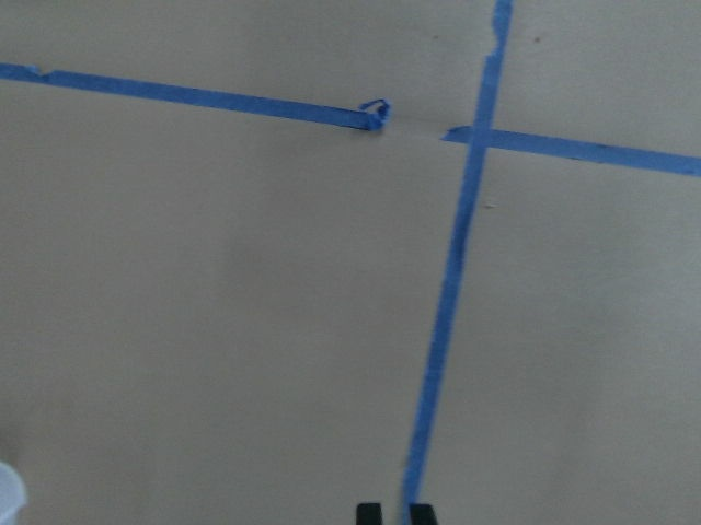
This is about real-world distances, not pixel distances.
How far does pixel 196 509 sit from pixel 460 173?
237 millimetres

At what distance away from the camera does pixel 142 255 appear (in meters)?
0.292

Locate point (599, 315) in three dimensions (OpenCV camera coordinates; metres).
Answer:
(0.130, 0.029, 0.266)

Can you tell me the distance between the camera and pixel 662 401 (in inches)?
10.30

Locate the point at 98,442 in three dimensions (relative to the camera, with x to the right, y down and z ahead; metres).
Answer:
(-0.145, 0.104, 0.289)

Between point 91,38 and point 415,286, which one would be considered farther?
point 91,38

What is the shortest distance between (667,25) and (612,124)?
61 mm

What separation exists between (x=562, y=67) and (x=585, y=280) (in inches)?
4.58

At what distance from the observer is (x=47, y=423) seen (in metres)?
0.293

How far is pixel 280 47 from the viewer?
29.0 cm

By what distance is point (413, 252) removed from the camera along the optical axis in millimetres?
277

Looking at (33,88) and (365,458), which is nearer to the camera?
(365,458)

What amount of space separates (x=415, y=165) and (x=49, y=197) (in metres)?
0.216

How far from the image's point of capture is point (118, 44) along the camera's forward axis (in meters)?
0.300

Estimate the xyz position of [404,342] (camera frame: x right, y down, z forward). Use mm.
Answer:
(29, 45, 275)

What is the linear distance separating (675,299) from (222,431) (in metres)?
0.253

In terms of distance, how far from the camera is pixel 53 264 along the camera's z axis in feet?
0.976

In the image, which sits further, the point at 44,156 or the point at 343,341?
the point at 44,156

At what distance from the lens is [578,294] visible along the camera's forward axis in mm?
268

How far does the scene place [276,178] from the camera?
0.287 m

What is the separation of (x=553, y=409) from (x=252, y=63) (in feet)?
0.831
